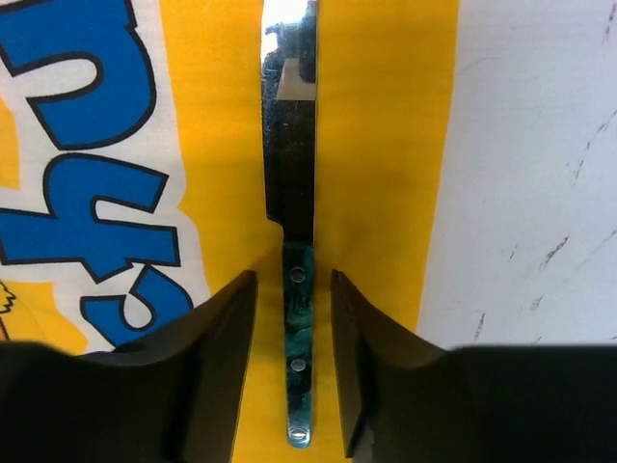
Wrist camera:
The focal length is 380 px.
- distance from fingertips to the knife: 89 millimeters
